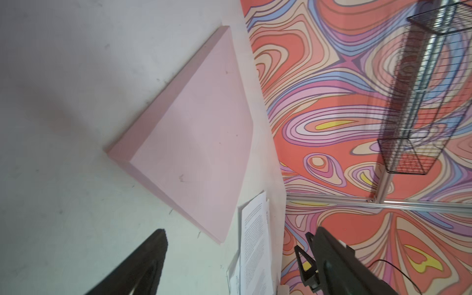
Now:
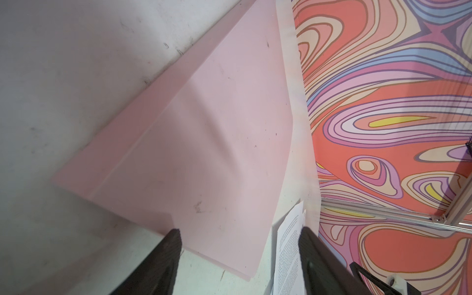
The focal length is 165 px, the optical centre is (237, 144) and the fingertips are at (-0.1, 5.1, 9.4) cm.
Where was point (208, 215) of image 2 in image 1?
[189, 185]
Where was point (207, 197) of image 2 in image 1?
[189, 173]
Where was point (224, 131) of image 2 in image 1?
[198, 131]
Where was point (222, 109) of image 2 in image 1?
[196, 118]
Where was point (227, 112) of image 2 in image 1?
[199, 120]
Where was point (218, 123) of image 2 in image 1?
[193, 126]
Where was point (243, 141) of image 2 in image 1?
[211, 139]
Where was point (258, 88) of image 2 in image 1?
[221, 103]
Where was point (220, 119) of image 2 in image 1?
[195, 124]
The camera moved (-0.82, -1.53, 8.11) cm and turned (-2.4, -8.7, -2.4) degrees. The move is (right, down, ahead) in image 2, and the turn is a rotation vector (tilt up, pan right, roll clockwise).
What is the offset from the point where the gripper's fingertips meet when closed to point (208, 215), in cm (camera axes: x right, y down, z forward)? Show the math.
In image 1: (189, 185)
Lens distortion: small
Without the rotation = (189, 185) rotated by (2.4, 8.7, 2.4) degrees = (214, 175)
Shift in y = 175 − 215 = -40 px
Pixels from centre = 175 − 144 = 31 px
Depth = (focal length × move down − pixels from centre × move ahead) / shift = (165 × (-1.53) − 31 × 8.11) / (-40) = (-252.45 − 251.41) / (-40) = -503.86 / (-40) = 12.6 cm
Right of the camera ≈ -2.2 cm
Down from the camera ≈ 5.1 cm
Offset = (right, down, depth) − fingertips = (-2.2, 5.1, 12.6) − (-0.1, 5.1, 9.4) = (-2.1, 0.0, 3.2) cm
If I closed now, would that point be between the fingertips? no
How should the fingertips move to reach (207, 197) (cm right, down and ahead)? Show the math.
In image 1: (189, 173)
Lens distortion: small
Without the rotation = (189, 173) rotated by (2.4, 8.7, 2.4) degrees = (214, 164)
Shift in y = 164 − 197 = -33 px
Pixels from centre = 164 − 144 = 20 px
Depth = (focal length × move down − pixels from centre × move ahead) / shift = (165 × (-1.53) − 20 × 8.11) / (-33) = (-252.45 − 162.2) / (-33) = -414.65 / (-33) = 12.6 cm
Right of the camera ≈ -2.3 cm
Down from the camera ≈ 3.7 cm
Offset = (right, down, depth) − fingertips = (-2.3, 3.7, 12.6) − (-0.1, 5.1, 9.4) = (-2.2, -1.4, 3.2) cm
If I closed now, would that point be between the fingertips? no
